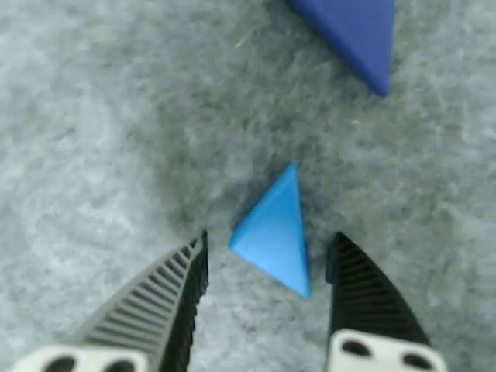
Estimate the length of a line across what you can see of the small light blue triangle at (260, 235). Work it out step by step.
Physical size ≈ 2.5 cm
Edge pixels: (230, 239), (303, 230)
Size in the image = √((303 - 230)² + (239 - 230)²) = 74 px
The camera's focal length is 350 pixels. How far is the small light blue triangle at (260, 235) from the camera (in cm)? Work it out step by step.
Depth = focal length × physical size / size in the image = 350 × 2.5 / 74 = 11.8 cm
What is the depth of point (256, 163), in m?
0.117
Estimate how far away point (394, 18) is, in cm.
9.4
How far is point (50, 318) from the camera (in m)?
0.138
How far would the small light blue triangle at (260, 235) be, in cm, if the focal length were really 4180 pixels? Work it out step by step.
Depth = focal length × physical size / size in the image = 4180 × 2.5 / 74 = 141.2 cm
